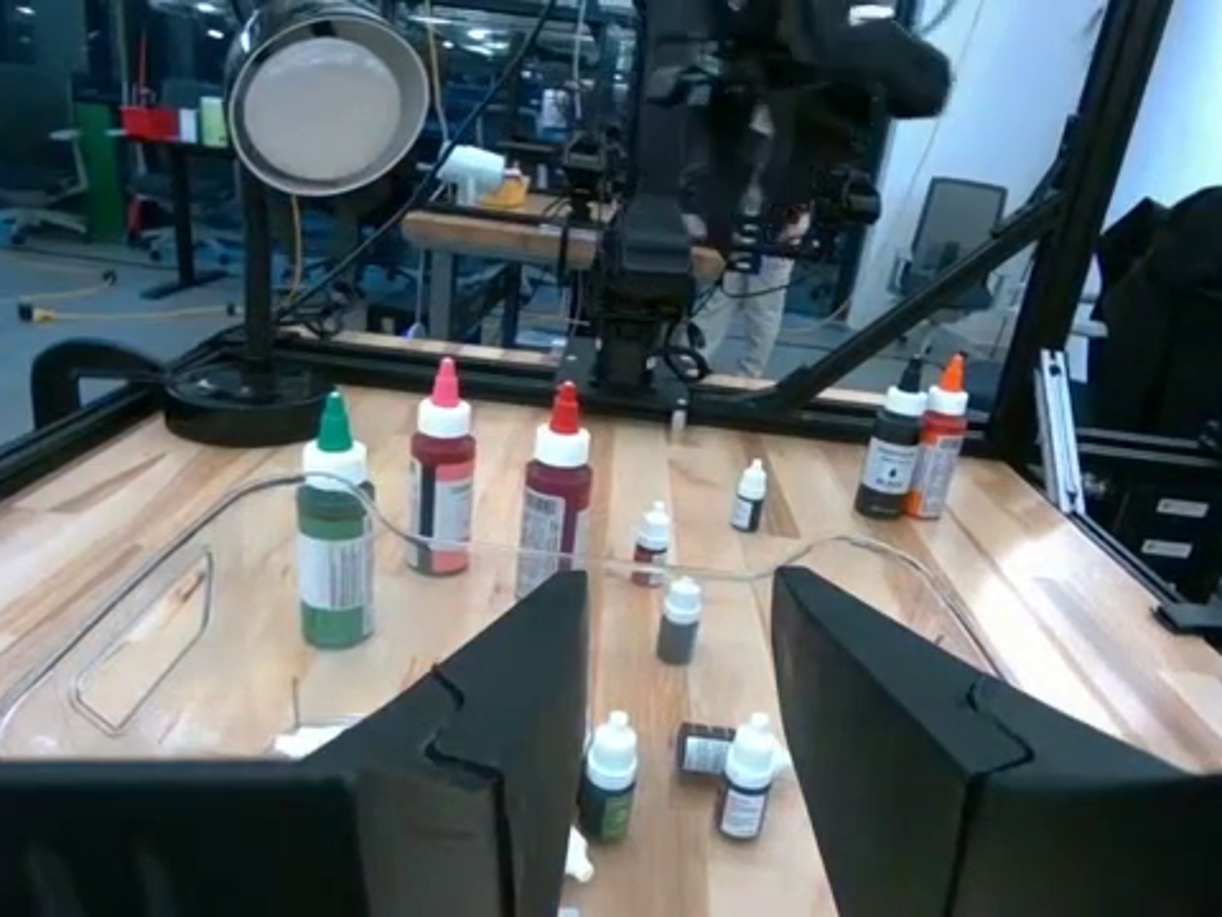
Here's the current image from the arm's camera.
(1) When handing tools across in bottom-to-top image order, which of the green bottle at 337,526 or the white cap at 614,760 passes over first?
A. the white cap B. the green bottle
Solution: A
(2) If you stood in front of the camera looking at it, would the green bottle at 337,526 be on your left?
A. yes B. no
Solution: B
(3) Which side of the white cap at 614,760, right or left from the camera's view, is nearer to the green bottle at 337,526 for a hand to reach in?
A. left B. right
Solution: A
